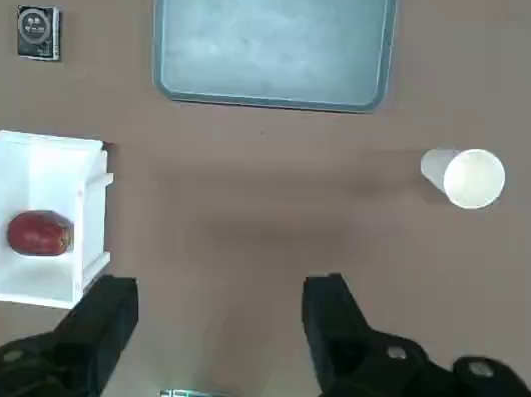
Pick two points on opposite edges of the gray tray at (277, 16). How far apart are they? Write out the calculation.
Actual span ≈ 35.1 cm
Edge pixels: (155, 8), (393, 23)
Span in pixels = √((393 − 155)² + (23 − 8)²) = 238 px
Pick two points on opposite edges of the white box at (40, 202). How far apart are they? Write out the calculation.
Actual span ≈ 24.1 cm
Edge pixels: (37, 304), (43, 135)
Span in pixels = √((43 − 37)² + (304 − 135)²) = 169 px
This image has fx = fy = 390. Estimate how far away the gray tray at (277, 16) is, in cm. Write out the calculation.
Depth = focal length × actual span ÷ span in pixels = 390 × 35.1 ÷ 238 = 57.5 cm
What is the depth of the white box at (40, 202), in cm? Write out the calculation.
Depth = focal length × actual span ÷ span in pixels = 390 × 24.1 ÷ 169 = 55.6 cm
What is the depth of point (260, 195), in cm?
61.6
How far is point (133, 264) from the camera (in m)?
0.643
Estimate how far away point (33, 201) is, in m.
0.629
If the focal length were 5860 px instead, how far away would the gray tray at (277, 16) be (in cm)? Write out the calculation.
Depth = focal length × actual span ÷ span in pixels = 5860 × 35.1 ÷ 238 = 864.2 cm
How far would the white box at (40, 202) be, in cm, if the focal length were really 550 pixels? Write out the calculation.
Depth = focal length × actual span ÷ span in pixels = 550 × 24.1 ÷ 169 = 78.4 cm
